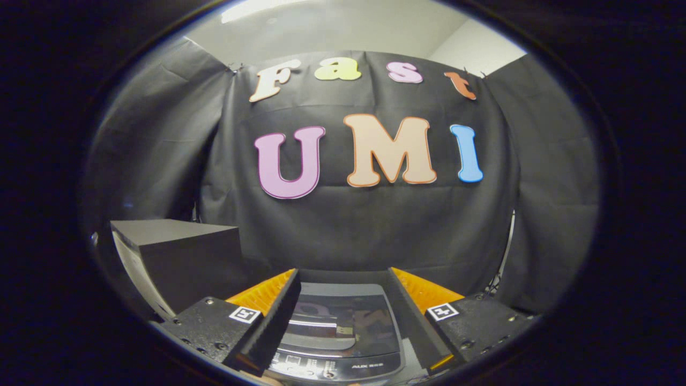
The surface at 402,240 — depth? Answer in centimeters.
59.5 centimeters

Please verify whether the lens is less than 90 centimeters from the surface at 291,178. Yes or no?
Yes

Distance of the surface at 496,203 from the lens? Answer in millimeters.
568 millimeters

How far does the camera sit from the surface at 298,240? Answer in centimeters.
60.9 centimeters

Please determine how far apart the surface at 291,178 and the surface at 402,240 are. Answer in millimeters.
477 millimeters

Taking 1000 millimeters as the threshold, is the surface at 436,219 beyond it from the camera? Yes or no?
No

